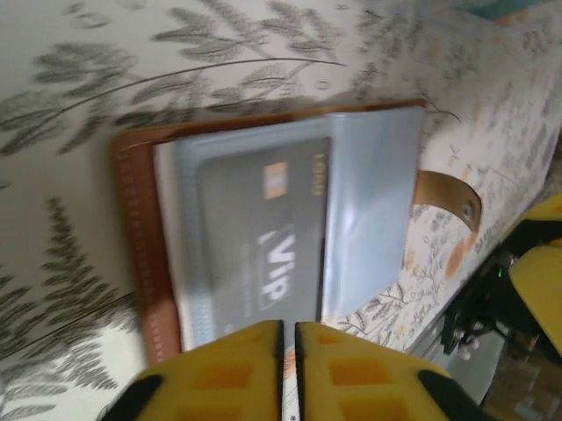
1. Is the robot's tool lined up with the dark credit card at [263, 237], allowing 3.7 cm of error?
Yes.
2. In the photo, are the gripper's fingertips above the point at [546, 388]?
Yes.
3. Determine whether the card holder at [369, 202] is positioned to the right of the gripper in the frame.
Yes.
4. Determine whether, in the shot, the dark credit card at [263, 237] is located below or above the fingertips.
Above.
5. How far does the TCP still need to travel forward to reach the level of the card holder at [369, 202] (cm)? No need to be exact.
Roughly 7 cm.
